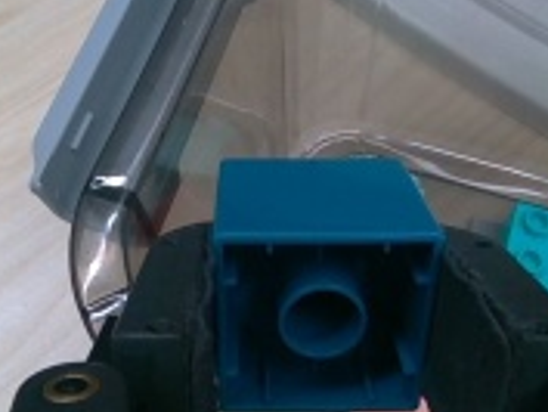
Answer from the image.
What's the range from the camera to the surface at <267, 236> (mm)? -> 92
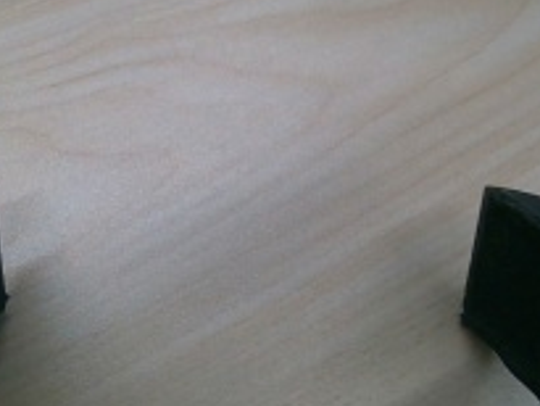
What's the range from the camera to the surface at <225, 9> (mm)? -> 133
